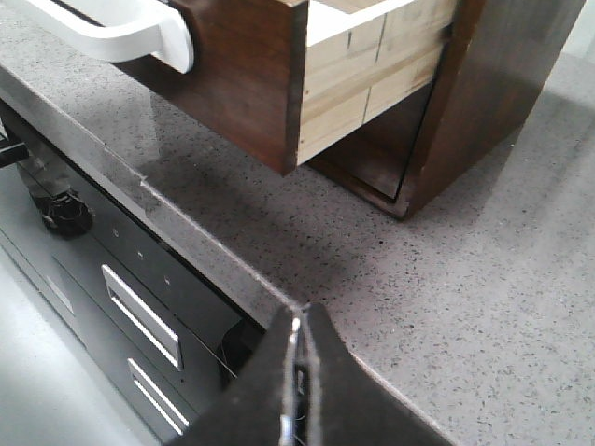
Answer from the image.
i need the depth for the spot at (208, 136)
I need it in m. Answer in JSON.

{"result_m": 0.421}

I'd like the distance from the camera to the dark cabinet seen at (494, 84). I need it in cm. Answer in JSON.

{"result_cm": 33.6}

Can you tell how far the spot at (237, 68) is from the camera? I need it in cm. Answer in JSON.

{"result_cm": 19.5}

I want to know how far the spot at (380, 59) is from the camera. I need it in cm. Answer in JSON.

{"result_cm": 22.4}

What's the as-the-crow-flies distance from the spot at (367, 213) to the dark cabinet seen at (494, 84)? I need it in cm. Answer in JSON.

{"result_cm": 13.3}

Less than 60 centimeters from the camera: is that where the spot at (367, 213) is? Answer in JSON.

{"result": true}

